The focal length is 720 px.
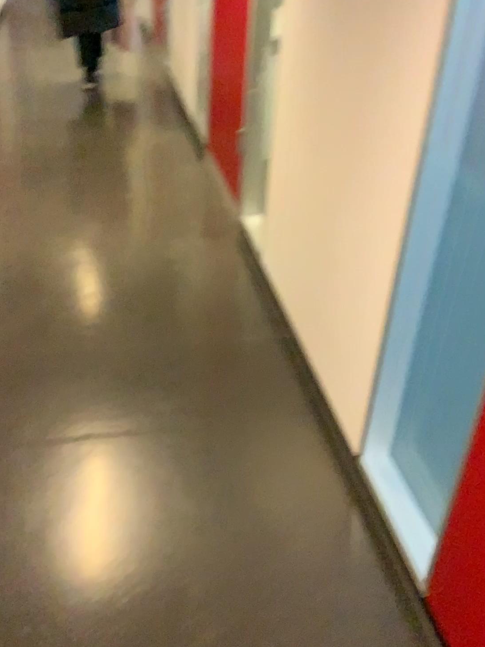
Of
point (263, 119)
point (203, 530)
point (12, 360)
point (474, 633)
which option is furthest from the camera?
point (263, 119)

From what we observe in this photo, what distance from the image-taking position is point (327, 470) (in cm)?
213

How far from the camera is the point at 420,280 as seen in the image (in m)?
1.73

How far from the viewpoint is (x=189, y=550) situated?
72.9 inches

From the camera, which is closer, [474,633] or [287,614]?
[474,633]

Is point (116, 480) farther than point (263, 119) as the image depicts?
No

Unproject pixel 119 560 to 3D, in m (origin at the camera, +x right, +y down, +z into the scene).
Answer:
(-0.31, 0.59, 1.81)

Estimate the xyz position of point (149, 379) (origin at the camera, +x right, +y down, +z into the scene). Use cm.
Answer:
(-32, 19, 246)

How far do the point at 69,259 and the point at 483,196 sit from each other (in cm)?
211

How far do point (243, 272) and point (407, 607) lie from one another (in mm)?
1759

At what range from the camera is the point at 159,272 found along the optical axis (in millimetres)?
3134

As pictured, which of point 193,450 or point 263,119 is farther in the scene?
point 263,119

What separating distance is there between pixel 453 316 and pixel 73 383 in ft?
4.38

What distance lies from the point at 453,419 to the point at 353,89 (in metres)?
0.92

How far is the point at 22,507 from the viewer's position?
1.95 metres

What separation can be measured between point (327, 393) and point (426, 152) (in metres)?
0.92

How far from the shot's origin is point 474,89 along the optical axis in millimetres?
1497

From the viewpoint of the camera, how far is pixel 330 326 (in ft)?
7.17

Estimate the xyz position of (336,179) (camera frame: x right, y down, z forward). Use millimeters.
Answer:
(275, -420, 2078)

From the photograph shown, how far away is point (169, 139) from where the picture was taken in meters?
4.77

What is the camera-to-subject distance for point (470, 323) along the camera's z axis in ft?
5.12

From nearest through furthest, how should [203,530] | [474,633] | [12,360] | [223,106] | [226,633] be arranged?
[474,633], [226,633], [203,530], [12,360], [223,106]

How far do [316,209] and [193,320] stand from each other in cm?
78
